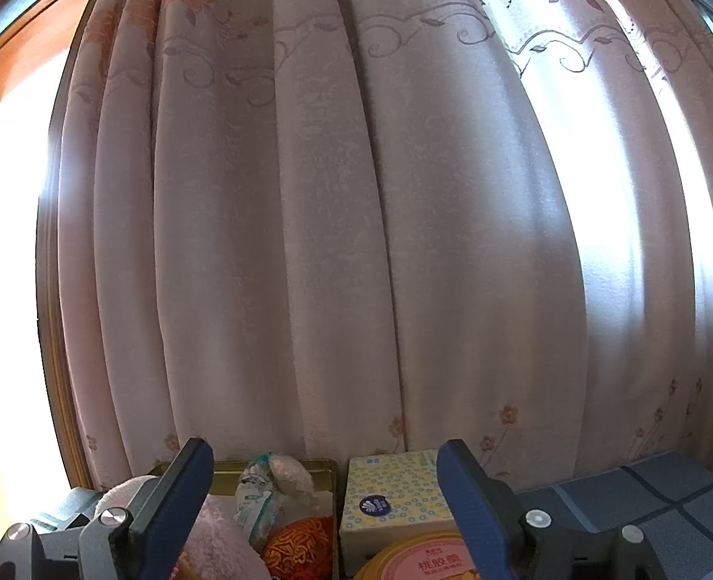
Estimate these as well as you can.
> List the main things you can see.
Curtain, patterned box, round-lidded container, fluffy item, wrapped packet, tray, checked cloth
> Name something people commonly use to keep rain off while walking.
An umbrella
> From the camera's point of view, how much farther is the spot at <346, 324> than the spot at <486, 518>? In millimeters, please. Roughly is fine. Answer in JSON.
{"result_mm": 258}
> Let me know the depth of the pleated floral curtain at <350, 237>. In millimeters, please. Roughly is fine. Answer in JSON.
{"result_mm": 321}
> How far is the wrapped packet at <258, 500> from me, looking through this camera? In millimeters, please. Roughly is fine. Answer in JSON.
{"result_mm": 232}
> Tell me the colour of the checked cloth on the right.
The checked cloth is dark blue-grey with lighter and darker lines.
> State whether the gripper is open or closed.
The gripper is open, with its two fingers spread apart.
